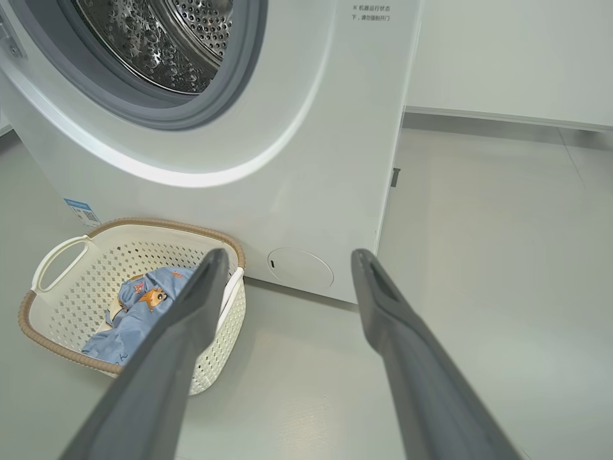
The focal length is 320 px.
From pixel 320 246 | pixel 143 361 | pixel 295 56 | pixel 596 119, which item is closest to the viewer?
pixel 143 361

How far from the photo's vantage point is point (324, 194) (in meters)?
0.386

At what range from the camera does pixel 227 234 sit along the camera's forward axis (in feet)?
1.582

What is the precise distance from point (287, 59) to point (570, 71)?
2.671 ft

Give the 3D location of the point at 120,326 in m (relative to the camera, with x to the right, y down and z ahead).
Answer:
(-0.269, 0.139, 0.430)

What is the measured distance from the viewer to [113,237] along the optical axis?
50.5 cm

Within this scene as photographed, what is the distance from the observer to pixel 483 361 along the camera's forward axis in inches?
19.13

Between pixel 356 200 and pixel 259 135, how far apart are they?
13.5 centimetres

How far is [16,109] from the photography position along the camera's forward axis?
1.417 feet

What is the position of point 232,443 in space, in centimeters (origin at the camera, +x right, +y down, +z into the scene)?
(-9.8, 28.4, 40.0)

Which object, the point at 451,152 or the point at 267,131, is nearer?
the point at 267,131

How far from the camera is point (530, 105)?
865mm

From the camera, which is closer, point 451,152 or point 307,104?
point 307,104

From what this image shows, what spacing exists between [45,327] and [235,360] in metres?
0.273

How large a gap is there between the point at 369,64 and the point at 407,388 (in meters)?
0.275

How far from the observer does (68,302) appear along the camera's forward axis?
1.471ft

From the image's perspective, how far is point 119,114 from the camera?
40.7cm

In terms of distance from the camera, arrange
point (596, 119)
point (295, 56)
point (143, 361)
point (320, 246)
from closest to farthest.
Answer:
1. point (143, 361)
2. point (295, 56)
3. point (320, 246)
4. point (596, 119)

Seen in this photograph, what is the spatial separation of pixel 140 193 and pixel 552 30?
918mm

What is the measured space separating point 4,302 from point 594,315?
3.488 feet

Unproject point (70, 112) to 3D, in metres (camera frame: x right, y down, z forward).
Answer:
(-0.335, -0.167, 0.433)

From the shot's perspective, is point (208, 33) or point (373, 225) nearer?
point (373, 225)

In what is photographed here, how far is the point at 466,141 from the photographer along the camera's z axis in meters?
0.953
